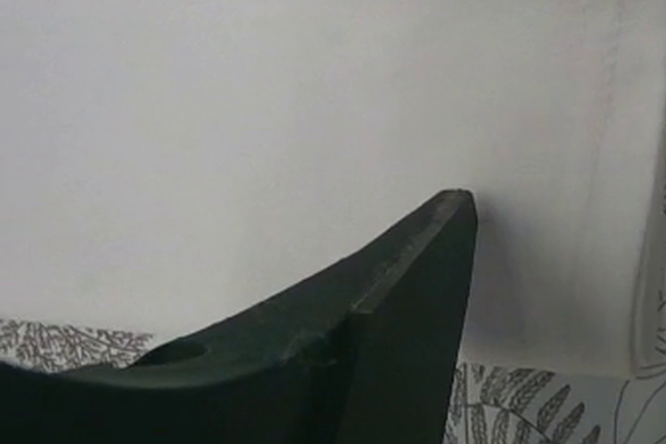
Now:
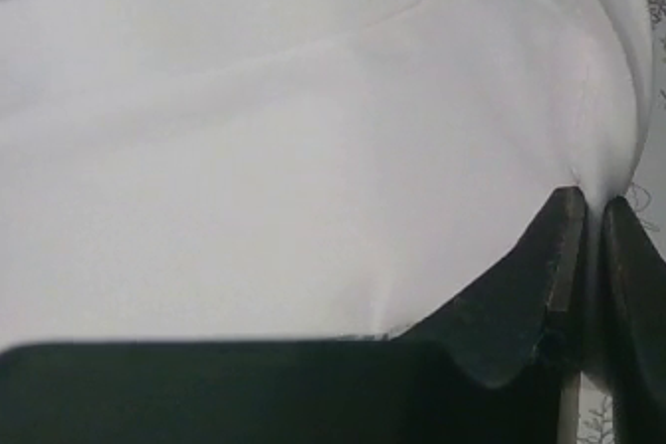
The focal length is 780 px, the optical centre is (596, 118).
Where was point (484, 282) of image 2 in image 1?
on the gripper
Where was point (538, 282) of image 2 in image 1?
on the gripper
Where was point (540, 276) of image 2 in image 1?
on the gripper
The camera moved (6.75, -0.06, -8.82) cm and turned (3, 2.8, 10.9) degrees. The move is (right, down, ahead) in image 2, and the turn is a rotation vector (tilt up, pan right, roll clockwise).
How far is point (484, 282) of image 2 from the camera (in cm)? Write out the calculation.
Match in image 1: it moves with the camera, so can't triangulate
Depth by eye ~ 9.8 cm
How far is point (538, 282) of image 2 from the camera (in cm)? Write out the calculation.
Match in image 1: it moves with the camera, so can't triangulate
Depth by eye ~ 9.9 cm
